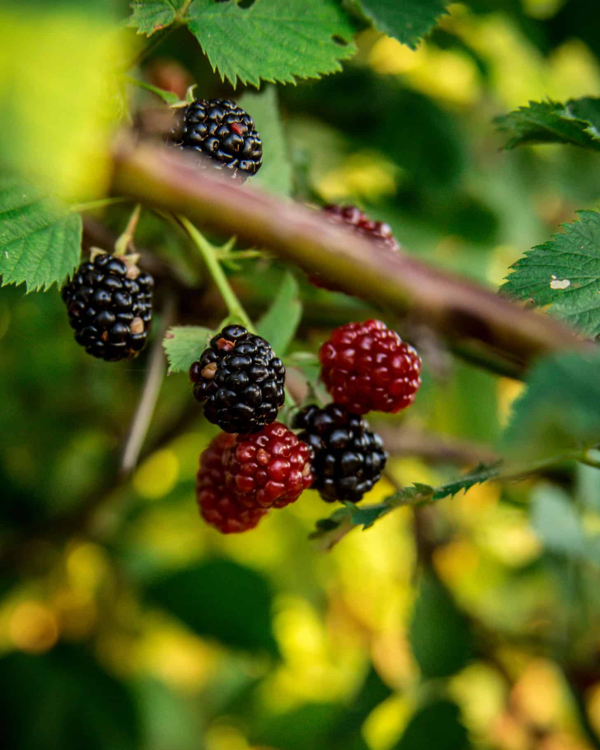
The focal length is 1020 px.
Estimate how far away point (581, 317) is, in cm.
20.0
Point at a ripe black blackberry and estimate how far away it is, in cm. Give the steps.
Pixel: (110, 307)
Opposite edges: (104, 253), (116, 361)
Span in pixels = √((116 − 104)² + (361 − 253)²) = 109 px
Real span ≈ 2.3 cm
Distance = focal length × real span ÷ span in pixels = 1020 × 2.3 ÷ 109 = 21.5 cm
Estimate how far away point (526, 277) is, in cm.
20.7
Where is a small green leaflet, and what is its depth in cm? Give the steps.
Pixel: (401, 500)
Opposite edges: (310, 536), (499, 469)
Span in pixels = √((499 − 310)² + (536 − 469)²) = 201 px
Real span ≈ 4.1 cm
Distance = focal length × real span ÷ span in pixels = 1020 × 4.1 ÷ 201 = 20.8 cm
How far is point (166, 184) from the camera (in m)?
0.142
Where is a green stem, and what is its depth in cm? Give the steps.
Pixel: (217, 273)
Opposite edges: (183, 216), (250, 331)
Span in pixels = √((250 − 183)² + (331 − 216)²) = 133 px
Real span ≈ 2.9 cm
Distance = focal length × real span ÷ span in pixels = 1020 × 2.9 ÷ 133 = 22.2 cm
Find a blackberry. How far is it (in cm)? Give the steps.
Pixel: (238, 381)
Opposite edges: (227, 325), (249, 432)
Span in pixels = √((249 − 227)² + (432 − 325)²) = 109 px
Real span ≈ 2.1 cm
Distance = focal length × real span ÷ span in pixels = 1020 × 2.1 ÷ 109 = 19.7 cm
